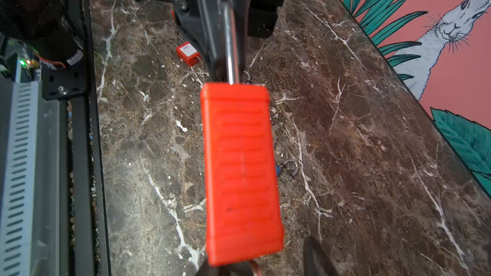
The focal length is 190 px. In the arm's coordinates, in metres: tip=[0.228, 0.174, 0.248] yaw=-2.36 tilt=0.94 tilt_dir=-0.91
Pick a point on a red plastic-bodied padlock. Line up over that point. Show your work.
Red plastic-bodied padlock: at (243, 228)
Where the gripper would land: (262, 247)
Error right in the image ≈ -0.013 m
Error up in the image ≈ 0.005 m
Image right, in the arm's axes = (cos(yaw), sin(yaw)) = (cos(-2.36), sin(-2.36)) = (-0.710, -0.704)
Image up, in the arm's axes = (-sin(yaw), cos(yaw)) = (0.704, -0.710)
Move = error right * image right + error up * image up = -0.013 * (-0.710, -0.704) + 0.005 * (0.704, -0.710) = (0.013, 0.006) m
Goal = tip + move = (0.228, 0.174) + (0.013, 0.006) = (0.241, 0.180) m
Distance to move = sqrt(0.013^2 + 0.006^2) = 0.014 m
Lined up to begin with (within 0.02 m)? 0.014 < 0.02, so yes
